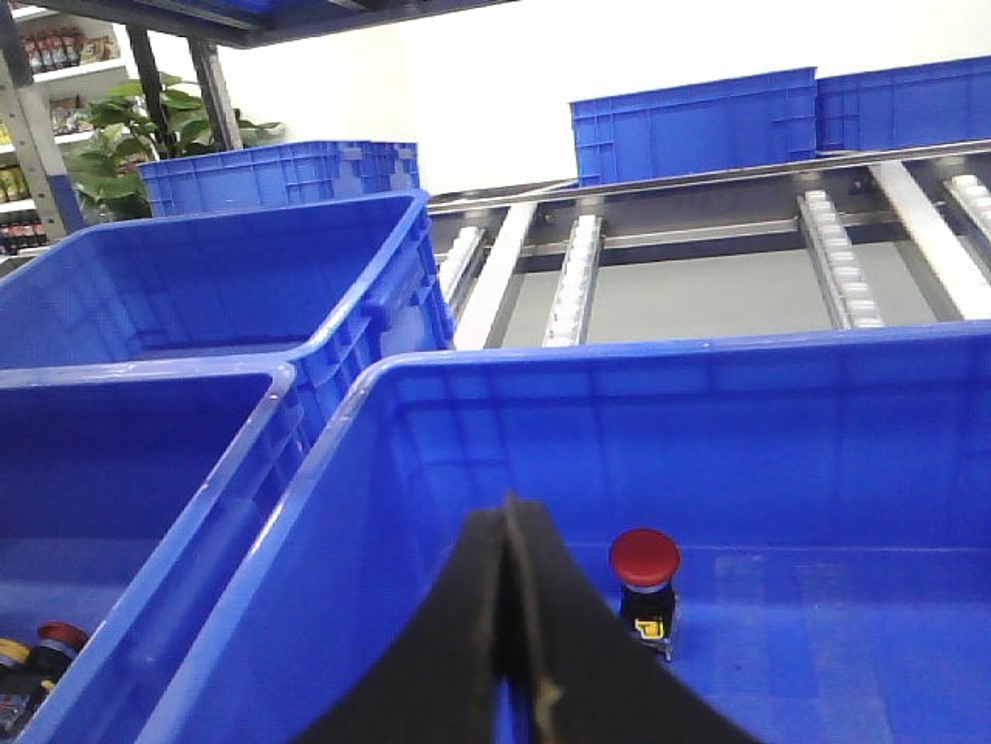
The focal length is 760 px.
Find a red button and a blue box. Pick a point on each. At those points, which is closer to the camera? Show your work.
Red button: at (644, 557), depth ~ 42.6 cm
Blue box: at (287, 174), depth ~ 158.2 cm
Depths: 42.6 < 158.2
Answer: red button
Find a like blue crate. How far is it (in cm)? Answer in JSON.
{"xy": [325, 287], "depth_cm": 85.3}
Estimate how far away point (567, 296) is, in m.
0.888
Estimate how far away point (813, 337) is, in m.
0.426
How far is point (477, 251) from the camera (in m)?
1.090
